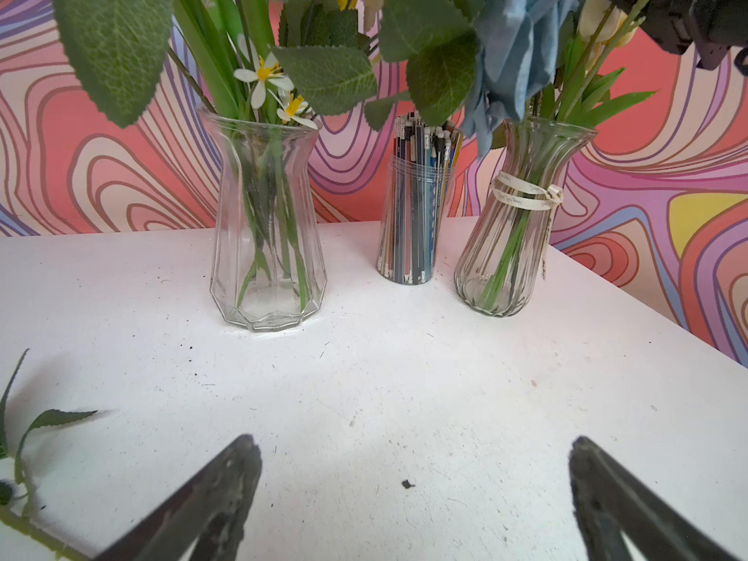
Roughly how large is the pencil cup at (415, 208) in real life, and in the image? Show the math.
True size ≈ 14.6 cm
Endpoints: (402, 283), (423, 165)
Size in the image = sqrt((423 - 402)^2 + (283 - 165)^2) = 120 px
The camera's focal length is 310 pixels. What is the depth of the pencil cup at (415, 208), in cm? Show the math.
Depth = focal length * true size / size in the image = 310 * 14.6 / 120 = 37.7 cm
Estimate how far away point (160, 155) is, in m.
0.424
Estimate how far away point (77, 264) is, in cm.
34.4
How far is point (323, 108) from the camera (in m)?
0.139
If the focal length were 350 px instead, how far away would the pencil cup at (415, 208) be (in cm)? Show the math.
Depth = focal length * true size / size in the image = 350 * 14.6 / 120 = 42.6 cm
